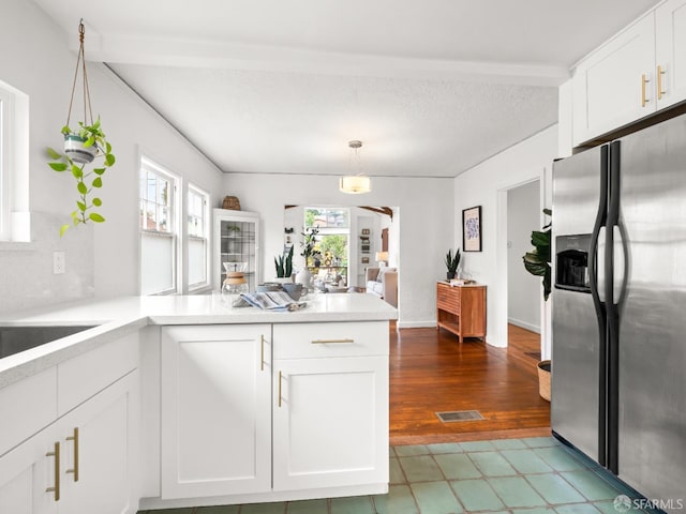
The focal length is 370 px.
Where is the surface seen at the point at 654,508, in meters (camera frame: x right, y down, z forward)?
(1.31, 1.06, 1.57)

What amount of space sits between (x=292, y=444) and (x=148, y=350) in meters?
0.73

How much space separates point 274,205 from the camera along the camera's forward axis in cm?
559

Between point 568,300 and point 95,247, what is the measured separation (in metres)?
2.75

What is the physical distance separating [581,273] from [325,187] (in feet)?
13.6

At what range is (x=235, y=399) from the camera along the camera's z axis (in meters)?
1.57

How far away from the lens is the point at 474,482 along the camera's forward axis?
6.06 feet

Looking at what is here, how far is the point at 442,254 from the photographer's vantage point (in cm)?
583

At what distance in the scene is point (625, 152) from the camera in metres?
1.66

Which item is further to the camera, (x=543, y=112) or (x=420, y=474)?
(x=543, y=112)

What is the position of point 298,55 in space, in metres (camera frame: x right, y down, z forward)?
(-0.26, -1.19, 2.19)

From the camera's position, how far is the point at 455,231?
581 cm

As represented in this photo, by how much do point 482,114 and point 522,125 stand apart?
0.57 metres

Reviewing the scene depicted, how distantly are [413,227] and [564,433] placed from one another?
399cm

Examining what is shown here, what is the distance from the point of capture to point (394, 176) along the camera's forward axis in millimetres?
5727

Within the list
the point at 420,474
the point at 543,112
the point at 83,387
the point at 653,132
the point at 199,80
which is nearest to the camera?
the point at 83,387

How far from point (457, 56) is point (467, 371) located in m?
2.77

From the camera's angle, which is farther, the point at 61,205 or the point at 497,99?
the point at 497,99

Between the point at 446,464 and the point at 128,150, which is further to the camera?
the point at 128,150

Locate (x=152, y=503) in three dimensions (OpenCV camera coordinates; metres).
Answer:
(-0.82, 1.06, 1.60)

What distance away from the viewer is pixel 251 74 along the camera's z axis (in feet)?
8.34

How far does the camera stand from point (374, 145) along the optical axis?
414 centimetres

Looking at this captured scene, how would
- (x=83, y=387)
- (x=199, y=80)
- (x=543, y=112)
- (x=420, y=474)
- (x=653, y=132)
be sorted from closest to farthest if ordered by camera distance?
(x=83, y=387)
(x=653, y=132)
(x=420, y=474)
(x=199, y=80)
(x=543, y=112)
